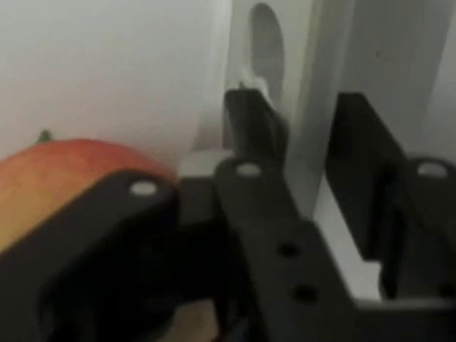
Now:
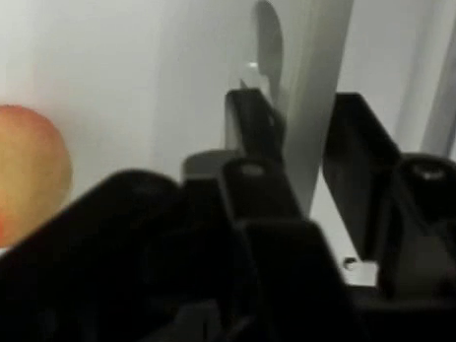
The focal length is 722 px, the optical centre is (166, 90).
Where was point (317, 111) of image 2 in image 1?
on the gripper
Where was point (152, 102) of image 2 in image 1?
hidden
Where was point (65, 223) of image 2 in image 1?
on the gripper
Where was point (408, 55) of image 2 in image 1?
out of view
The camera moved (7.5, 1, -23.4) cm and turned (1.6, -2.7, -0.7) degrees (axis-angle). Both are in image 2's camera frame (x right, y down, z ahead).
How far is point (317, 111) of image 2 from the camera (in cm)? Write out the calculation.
Same point in image 1: it moves with the camera, so can't triangulate
Depth by eye ≈ 15.5 cm
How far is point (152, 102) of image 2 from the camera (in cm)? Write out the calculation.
Same point in image 1: hidden, so can't triangulate
Depth by eye ≈ 42.0 cm
